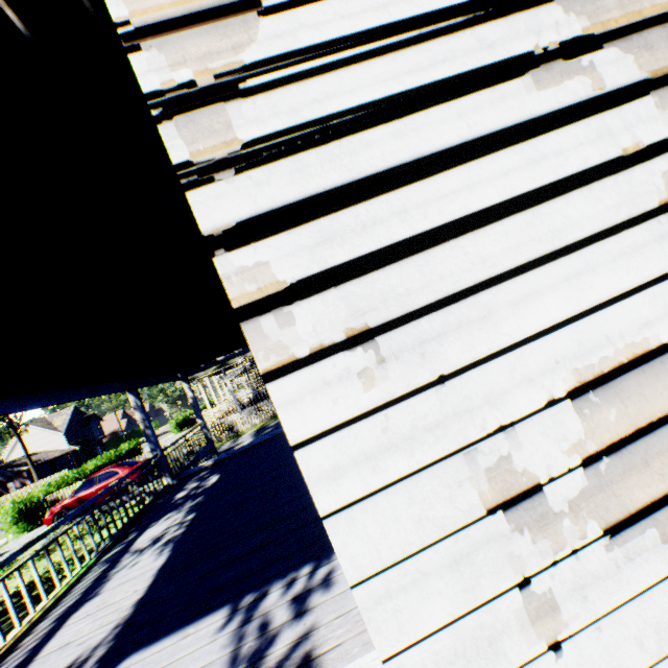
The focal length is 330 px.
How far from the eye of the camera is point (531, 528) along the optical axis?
1106mm

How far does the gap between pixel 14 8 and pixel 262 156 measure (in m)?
0.91

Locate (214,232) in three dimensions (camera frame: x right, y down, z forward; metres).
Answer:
(-0.38, -0.32, 1.05)

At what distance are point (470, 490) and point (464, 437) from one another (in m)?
0.17

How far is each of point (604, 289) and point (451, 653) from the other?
1.32m

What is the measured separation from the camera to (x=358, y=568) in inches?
40.7

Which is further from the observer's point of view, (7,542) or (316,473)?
(7,542)

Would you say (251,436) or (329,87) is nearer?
(329,87)

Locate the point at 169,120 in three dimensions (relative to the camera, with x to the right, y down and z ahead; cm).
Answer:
(-52, -68, 106)

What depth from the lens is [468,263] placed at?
45.1 inches

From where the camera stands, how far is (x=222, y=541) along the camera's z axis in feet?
16.5

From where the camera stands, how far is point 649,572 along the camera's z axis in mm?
1145

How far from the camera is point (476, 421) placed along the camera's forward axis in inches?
43.7

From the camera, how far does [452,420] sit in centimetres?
110

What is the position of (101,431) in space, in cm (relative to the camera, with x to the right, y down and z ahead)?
(-4798, 2016, 6900)

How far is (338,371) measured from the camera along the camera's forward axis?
1.07 metres

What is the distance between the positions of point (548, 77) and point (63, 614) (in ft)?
25.6

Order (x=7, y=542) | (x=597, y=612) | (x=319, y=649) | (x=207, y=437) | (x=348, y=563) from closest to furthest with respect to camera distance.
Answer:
(x=348, y=563) < (x=597, y=612) < (x=319, y=649) < (x=207, y=437) < (x=7, y=542)

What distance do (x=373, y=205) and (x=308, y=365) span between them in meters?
0.58

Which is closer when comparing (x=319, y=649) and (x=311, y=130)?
(x=311, y=130)

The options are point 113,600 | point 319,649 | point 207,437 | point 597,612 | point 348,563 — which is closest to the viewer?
point 348,563

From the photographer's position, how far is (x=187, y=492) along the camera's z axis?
8.67 meters

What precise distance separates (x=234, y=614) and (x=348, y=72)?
4.43 meters
